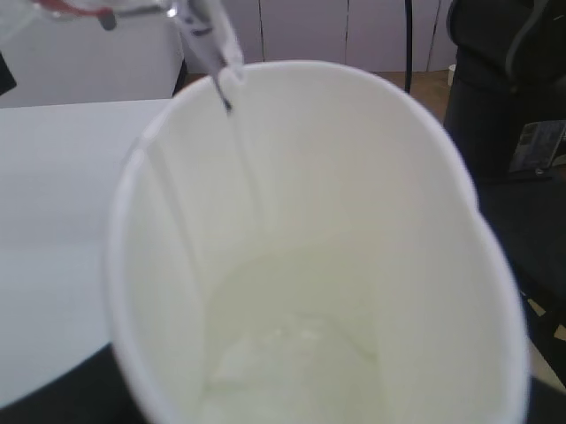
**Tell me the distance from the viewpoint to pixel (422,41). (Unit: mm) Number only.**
2342

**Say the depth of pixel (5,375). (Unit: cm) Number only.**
29.8

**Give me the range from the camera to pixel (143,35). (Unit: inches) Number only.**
64.7

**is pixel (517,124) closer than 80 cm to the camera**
yes

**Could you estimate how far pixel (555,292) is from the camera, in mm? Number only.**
325

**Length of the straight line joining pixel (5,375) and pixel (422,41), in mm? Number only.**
2441

